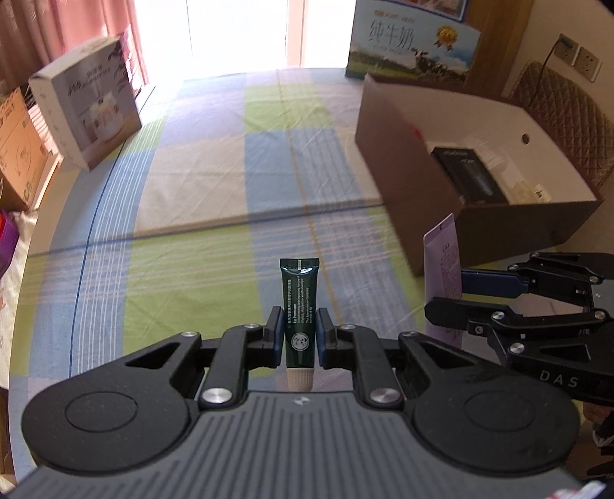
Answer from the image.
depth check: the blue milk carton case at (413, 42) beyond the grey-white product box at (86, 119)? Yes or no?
Yes
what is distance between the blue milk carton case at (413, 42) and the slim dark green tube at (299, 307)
23.8 inches
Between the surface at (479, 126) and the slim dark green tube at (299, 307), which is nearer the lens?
The slim dark green tube at (299, 307)
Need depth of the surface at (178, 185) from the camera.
14.0 inches
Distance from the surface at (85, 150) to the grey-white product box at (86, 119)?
2.0 inches
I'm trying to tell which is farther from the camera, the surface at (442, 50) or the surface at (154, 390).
The surface at (442, 50)
